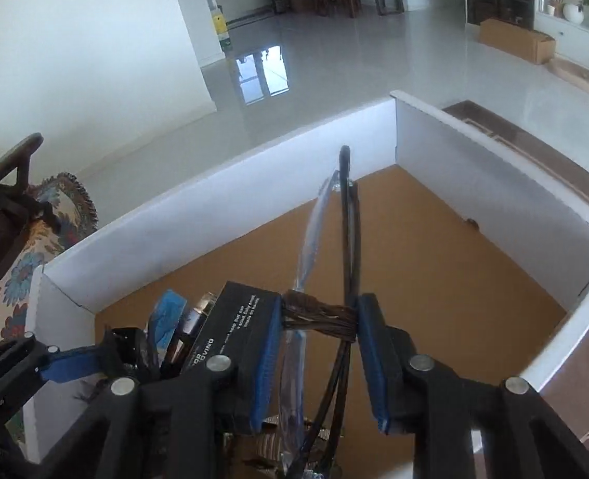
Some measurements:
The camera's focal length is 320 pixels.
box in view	YES.
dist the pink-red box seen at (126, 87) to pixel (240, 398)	Not visible.
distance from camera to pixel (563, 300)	0.22 m.
